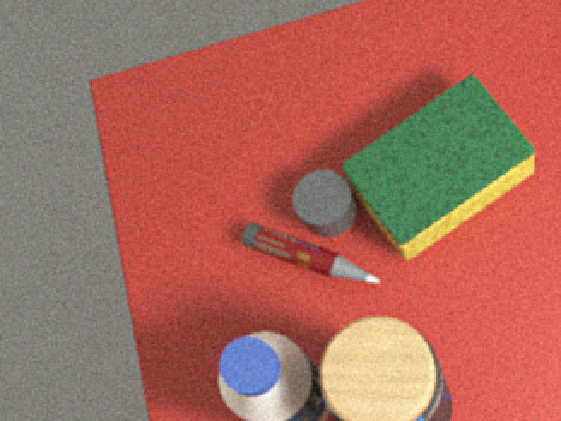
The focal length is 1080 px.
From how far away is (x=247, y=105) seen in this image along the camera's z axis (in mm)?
741

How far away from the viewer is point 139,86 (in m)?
0.762

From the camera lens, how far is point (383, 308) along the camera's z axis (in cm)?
67.7

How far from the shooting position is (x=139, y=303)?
0.712 m
